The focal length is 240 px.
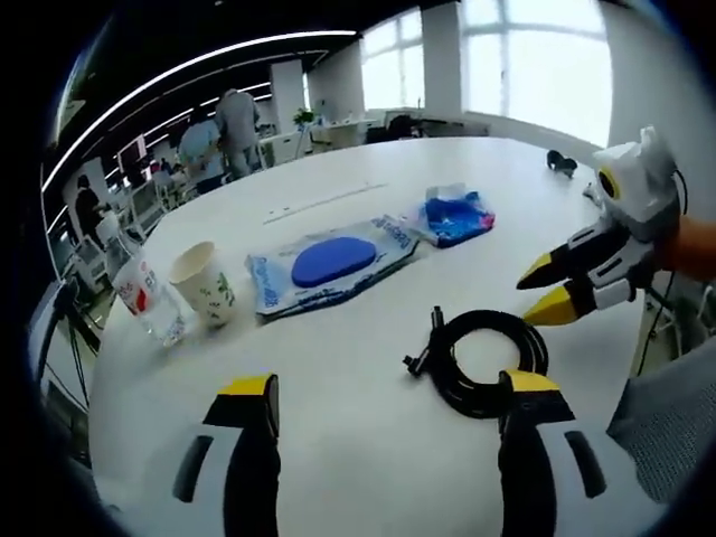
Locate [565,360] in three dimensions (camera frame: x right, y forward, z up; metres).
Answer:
(0.179, 0.166, -0.082)

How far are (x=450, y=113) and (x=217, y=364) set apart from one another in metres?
3.08

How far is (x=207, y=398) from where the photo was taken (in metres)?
0.16

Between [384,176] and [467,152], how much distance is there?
48.5 cm

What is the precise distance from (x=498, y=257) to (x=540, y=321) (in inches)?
5.86

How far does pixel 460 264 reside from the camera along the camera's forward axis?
0.938ft

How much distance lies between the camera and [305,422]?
15.2 centimetres

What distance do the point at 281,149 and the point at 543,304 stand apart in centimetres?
317.3

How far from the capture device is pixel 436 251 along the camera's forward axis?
31.1cm

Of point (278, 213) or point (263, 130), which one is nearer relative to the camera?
point (278, 213)

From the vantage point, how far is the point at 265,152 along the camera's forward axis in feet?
8.06

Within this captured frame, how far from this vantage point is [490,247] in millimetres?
311

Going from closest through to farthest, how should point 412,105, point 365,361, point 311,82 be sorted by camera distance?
point 365,361
point 412,105
point 311,82

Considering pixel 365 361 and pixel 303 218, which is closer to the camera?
pixel 365 361

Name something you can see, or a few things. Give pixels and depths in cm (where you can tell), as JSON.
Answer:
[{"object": "white table", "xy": [336, 358], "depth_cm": 19.8}, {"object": "water bottle", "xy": [140, 297]}, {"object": "blue packet", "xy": [453, 215], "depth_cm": 35.5}, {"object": "paper cup", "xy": [205, 283], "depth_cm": 19.1}, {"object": "black coiled cable", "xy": [488, 360]}, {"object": "blue lid", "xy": [332, 260], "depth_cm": 28.9}]

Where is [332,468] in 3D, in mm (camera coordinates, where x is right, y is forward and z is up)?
(-34, 124, -135)

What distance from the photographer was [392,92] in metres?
2.95

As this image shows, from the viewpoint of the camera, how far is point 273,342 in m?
0.21
